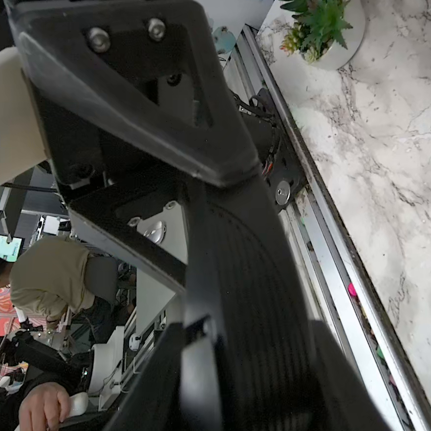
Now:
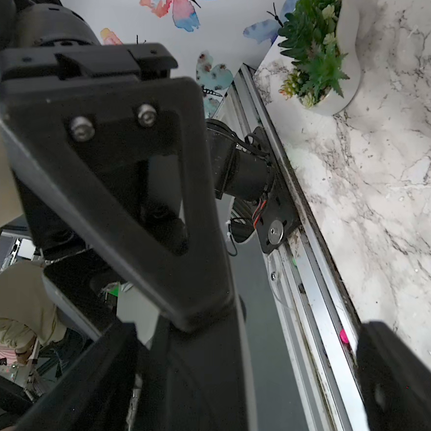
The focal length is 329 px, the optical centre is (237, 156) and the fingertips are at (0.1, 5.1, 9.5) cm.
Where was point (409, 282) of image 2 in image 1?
[416, 233]
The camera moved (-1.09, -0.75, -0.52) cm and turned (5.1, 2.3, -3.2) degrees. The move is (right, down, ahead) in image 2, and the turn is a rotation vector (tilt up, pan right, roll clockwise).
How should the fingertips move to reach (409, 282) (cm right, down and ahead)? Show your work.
In image 1: (416, 233)
Lens distortion: small, but non-square pixels can throw off triangulation
Depth: about 27.3 cm
Right of the camera: about 14.3 cm
Down from the camera: about 9.8 cm
Offset = (right, down, depth) - fingertips = (14.3, 9.8, 27.3) - (0.1, 5.1, 9.5) = (14.2, 4.7, 17.8) cm
Would closing now pinch that exact spot? no
